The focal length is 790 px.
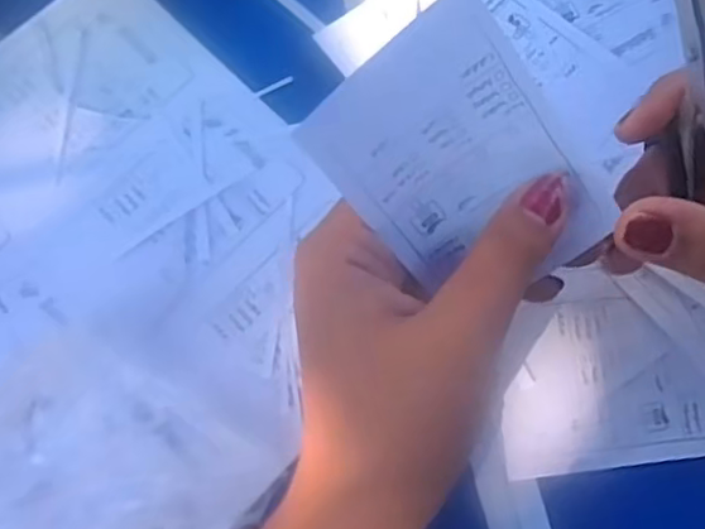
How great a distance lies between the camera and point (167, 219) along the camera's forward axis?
1.111ft

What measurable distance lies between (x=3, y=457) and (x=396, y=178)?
18.7cm

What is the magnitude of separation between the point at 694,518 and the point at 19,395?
0.842 ft

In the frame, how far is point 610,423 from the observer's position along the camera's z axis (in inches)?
11.97

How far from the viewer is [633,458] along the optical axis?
301 millimetres

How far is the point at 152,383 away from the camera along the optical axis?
32.1 cm

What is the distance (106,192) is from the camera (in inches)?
13.51

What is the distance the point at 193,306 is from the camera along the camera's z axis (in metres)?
0.330

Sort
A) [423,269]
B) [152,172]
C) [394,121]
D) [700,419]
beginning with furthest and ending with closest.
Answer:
[152,172], [700,419], [423,269], [394,121]

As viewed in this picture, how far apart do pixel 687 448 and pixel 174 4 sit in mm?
281

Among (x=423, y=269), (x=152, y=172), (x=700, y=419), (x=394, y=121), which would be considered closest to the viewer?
(x=394, y=121)

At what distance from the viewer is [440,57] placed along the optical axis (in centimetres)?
22.3

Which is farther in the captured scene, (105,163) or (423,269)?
(105,163)

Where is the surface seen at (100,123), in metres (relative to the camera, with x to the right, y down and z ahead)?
(-0.104, -0.061, 0.348)

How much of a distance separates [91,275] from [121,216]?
0.026 metres

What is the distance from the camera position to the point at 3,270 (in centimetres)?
34.2

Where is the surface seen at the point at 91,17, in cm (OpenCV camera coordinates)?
(-11.1, -10.8, 35.2)

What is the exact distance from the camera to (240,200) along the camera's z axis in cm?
33.7

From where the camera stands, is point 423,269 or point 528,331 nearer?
point 423,269

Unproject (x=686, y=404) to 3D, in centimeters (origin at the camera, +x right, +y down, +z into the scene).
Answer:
(13.0, 5.4, 30.2)

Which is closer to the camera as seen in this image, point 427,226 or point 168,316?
point 427,226

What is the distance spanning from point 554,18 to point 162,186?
7.18 inches

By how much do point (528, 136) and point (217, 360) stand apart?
6.09 inches
